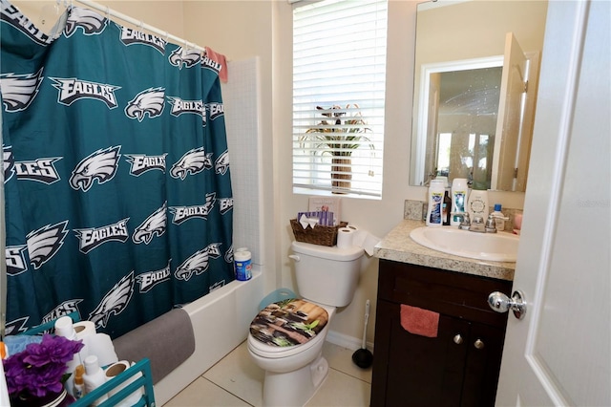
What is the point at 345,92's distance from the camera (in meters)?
1.81

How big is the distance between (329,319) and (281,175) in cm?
95

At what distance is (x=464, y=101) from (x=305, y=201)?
103cm

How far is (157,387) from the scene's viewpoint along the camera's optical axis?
1.51 metres

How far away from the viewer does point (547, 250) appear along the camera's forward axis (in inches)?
25.4

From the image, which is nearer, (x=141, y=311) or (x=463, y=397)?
(x=463, y=397)

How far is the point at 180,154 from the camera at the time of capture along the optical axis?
1.75 metres

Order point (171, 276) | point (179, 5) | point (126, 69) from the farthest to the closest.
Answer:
1. point (179, 5)
2. point (171, 276)
3. point (126, 69)

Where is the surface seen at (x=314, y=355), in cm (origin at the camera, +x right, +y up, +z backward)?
(4, -71, -147)

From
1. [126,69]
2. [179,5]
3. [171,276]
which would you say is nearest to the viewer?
[126,69]

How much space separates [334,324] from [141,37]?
6.37 feet

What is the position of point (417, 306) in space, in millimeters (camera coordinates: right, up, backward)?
(434, -397, -1214)

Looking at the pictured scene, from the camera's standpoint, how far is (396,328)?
49.9 inches

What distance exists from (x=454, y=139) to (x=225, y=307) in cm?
155

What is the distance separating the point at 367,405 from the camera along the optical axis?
1574 mm

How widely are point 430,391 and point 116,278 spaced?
1.48 m

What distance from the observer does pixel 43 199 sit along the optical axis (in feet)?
4.17

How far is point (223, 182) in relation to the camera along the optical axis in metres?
2.00

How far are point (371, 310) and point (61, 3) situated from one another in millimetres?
2121

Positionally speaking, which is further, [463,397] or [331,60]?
[331,60]

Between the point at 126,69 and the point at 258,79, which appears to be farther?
the point at 258,79

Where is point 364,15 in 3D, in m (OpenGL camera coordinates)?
(0.32, 1.01, -1.69)

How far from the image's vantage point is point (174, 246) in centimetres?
178
